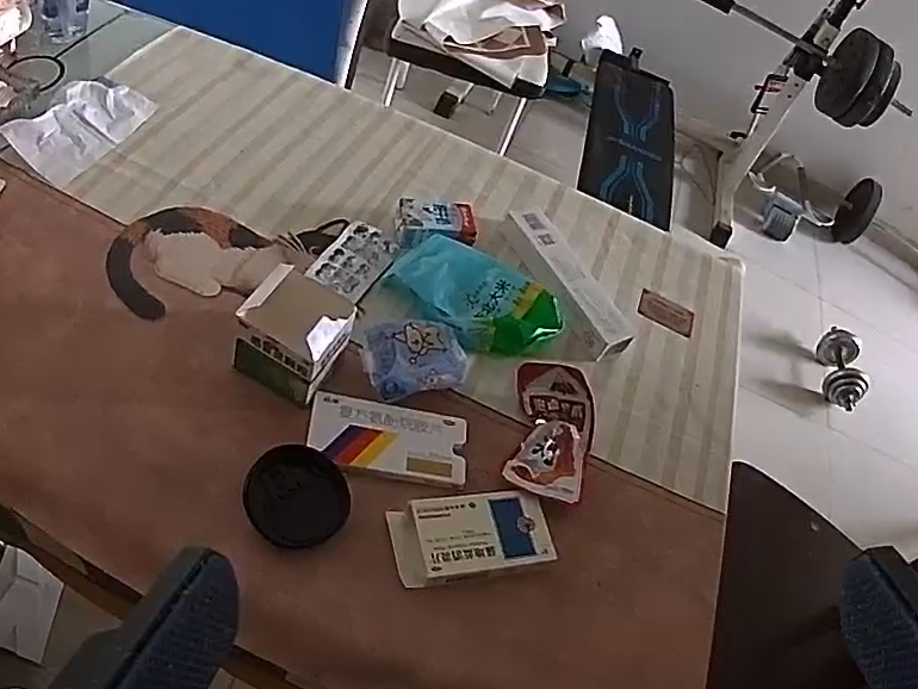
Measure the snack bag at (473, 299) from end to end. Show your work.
Physical span ≈ 18.0 cm
Opposite edges: (398, 257), (548, 341)
Span in pixels = √((548 − 398)² + (341 − 257)²) = 172 px
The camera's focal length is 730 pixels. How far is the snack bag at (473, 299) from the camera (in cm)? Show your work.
Distance from the camera = focal length × physical span ÷ span in pixels = 730 × 18.0 ÷ 172 = 76.4 cm
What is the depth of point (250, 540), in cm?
54.2
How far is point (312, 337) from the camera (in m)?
0.608
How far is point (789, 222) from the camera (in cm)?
242.6
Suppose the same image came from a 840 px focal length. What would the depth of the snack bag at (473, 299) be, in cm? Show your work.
Distance from the camera = focal length × physical span ÷ span in pixels = 840 × 18.0 ÷ 172 = 87.9 cm
